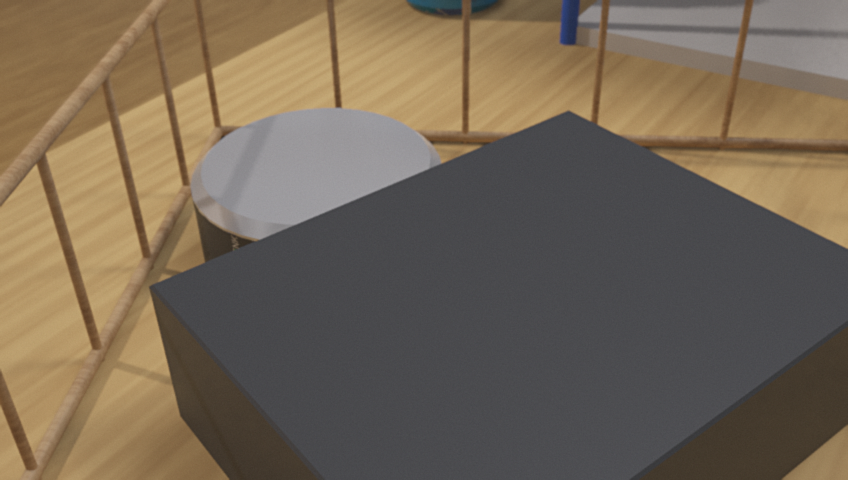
the point at [283, 126] depth estimate = 13 inches
distant one of the point at [707, 202], the point at [717, 11] = the point at [717, 11]
the point at [274, 212] distance from lens = 11 inches
camera depth of the point at [585, 409] = 8 inches
viewer distance to the point at [168, 187] = 14 inches
camera range to the point at [574, 181] = 11 inches
